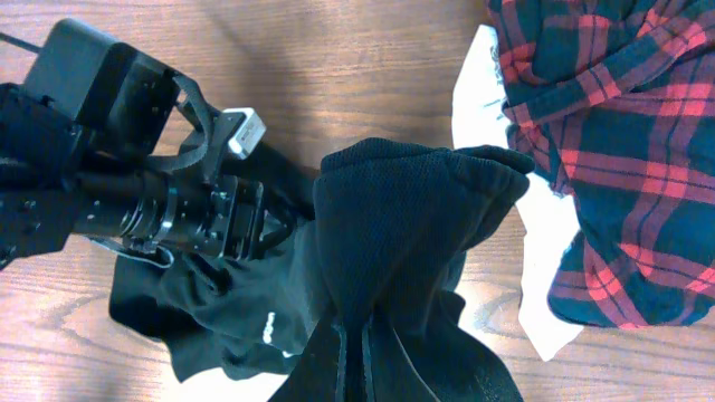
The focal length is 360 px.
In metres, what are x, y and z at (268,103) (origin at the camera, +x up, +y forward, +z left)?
(0.118, 0.443, 0.105)

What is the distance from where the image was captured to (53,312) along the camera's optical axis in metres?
0.469

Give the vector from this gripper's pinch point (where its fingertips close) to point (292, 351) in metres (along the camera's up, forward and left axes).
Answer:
(-0.122, 0.278, 0.064)

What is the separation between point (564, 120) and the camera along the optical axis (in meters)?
0.334

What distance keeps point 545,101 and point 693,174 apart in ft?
0.422

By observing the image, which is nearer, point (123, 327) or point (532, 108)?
point (532, 108)

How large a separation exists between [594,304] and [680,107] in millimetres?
184

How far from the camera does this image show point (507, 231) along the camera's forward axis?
39.4 cm

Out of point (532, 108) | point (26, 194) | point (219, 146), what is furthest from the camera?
point (532, 108)

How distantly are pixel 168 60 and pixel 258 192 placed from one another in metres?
0.280

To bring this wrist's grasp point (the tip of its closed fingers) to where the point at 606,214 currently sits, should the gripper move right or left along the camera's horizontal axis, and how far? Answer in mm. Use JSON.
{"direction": "right", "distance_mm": 218}

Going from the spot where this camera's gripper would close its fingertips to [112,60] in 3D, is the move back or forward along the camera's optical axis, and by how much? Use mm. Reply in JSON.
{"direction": "forward", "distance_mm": 106}

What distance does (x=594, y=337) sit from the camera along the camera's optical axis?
14.84 inches

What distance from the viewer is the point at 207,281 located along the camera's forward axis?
1.274 feet

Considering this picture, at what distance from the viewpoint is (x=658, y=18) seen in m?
0.319

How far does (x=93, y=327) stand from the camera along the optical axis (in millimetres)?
460

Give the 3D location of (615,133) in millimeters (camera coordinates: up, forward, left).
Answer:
(59, 319, -232)

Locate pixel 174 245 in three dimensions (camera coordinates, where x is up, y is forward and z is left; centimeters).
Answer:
(-3.6, 28.3, 14.1)

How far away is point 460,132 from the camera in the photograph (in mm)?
402

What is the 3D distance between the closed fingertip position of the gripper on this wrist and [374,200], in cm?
3.6

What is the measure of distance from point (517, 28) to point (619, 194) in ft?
0.590

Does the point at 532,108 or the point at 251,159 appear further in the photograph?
the point at 251,159

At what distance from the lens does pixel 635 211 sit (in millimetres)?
302

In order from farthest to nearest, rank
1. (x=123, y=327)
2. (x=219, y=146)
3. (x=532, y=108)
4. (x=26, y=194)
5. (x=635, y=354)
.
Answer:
(x=123, y=327) → (x=635, y=354) → (x=532, y=108) → (x=219, y=146) → (x=26, y=194)

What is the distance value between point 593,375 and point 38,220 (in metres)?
0.488

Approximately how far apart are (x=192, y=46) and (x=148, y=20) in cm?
7.6

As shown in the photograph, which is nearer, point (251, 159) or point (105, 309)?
point (251, 159)
